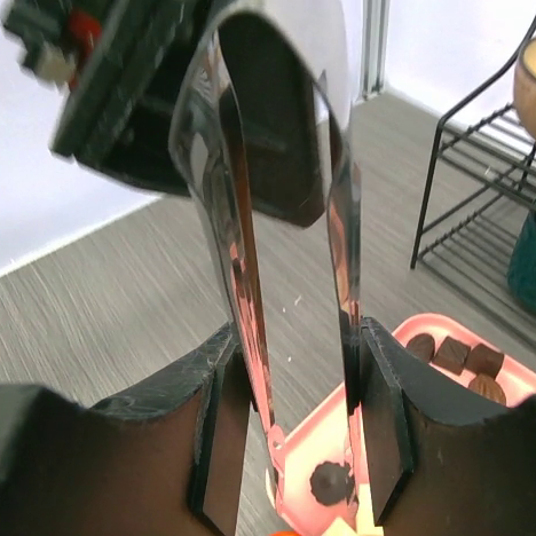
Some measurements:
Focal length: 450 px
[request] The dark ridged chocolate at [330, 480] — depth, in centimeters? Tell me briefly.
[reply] In camera coordinates, the dark ridged chocolate at [330, 480] has a depth of 31.2cm.
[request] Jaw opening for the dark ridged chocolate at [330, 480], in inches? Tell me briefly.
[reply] The dark ridged chocolate at [330, 480] has a width of 1.2in.
